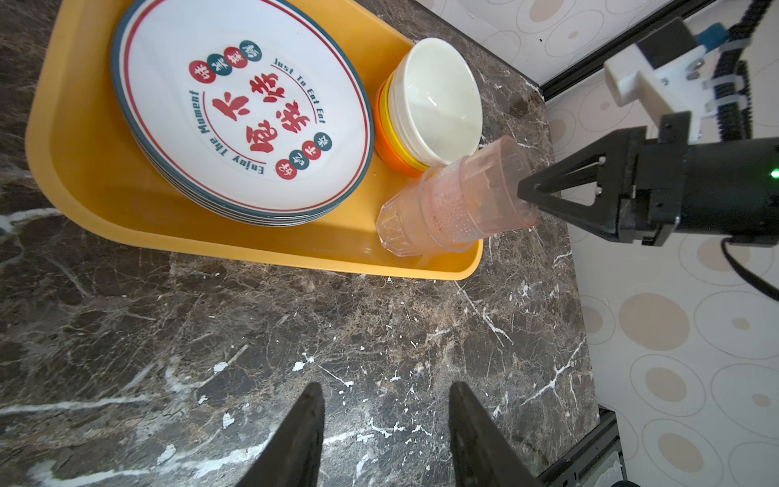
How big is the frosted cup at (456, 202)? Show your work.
True size ≈ 15.4 cm
Edges: (377, 231), (521, 180)
Size in pixels = sqrt((521 - 377)^2 + (231 - 180)^2) = 153 px
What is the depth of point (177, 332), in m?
0.211
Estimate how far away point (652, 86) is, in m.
0.198
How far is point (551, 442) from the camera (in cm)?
45.1
